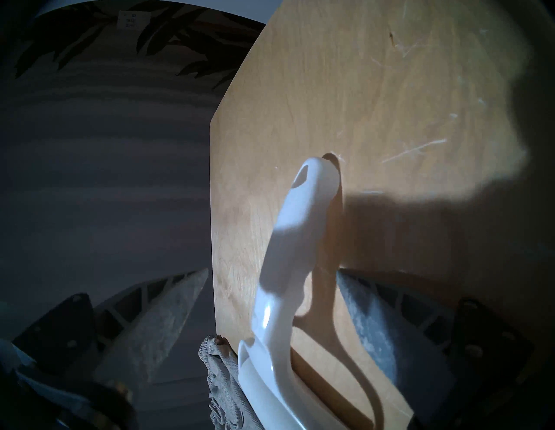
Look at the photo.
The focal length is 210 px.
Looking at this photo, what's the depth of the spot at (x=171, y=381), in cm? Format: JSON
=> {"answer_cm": 93.4}
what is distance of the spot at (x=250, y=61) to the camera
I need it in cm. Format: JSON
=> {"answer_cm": 23.4}
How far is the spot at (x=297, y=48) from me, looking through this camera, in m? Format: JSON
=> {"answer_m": 0.148}
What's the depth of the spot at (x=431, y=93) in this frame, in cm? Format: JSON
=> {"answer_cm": 7.1}
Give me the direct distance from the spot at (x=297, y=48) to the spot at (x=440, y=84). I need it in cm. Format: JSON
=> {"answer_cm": 12.0}
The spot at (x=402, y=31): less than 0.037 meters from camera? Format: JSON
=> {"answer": false}
